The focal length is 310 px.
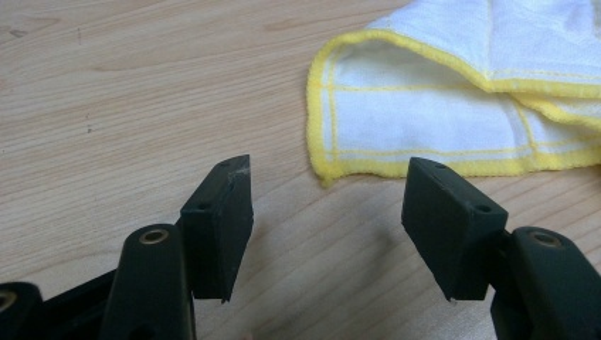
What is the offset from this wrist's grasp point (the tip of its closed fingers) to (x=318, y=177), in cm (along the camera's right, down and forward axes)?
(-0.3, -0.4, 1.0)

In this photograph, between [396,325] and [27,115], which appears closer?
[396,325]

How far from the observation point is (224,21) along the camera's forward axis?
175 mm

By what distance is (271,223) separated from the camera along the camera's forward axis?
0.375 feet

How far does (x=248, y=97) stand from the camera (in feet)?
0.479

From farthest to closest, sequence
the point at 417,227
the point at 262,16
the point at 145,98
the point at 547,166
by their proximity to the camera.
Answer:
the point at 262,16, the point at 145,98, the point at 547,166, the point at 417,227

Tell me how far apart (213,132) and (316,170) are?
0.162 ft

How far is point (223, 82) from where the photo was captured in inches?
5.93

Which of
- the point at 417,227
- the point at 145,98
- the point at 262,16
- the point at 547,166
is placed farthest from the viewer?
the point at 262,16

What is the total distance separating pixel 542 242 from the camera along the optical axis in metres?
0.063

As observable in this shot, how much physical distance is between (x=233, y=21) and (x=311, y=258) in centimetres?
14.0

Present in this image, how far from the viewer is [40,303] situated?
0.171 ft

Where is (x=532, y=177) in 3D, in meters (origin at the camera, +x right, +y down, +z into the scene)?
(0.094, 0.003, 0.124)

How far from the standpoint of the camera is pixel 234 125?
0.450 ft

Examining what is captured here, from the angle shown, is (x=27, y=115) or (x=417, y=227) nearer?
(x=417, y=227)

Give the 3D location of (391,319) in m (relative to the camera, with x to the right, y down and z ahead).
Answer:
(0.029, 0.048, 0.098)

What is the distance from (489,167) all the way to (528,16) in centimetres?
7.6

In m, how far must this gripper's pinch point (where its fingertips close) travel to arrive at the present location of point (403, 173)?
0.034

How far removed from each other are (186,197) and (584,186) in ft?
0.518

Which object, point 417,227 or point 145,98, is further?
point 145,98

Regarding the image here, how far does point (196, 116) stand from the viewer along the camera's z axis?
0.140m

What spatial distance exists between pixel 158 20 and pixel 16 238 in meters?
0.130

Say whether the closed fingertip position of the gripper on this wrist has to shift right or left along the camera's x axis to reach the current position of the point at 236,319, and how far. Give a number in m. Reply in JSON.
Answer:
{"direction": "left", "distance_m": 0.030}

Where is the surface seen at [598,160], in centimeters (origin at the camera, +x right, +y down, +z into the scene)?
(12.1, -0.4, 12.4)

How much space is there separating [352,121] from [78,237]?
11.6 centimetres

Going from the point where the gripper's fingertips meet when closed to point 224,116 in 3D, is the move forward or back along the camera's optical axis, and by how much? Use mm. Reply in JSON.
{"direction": "forward", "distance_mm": 26}

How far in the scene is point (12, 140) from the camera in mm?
133
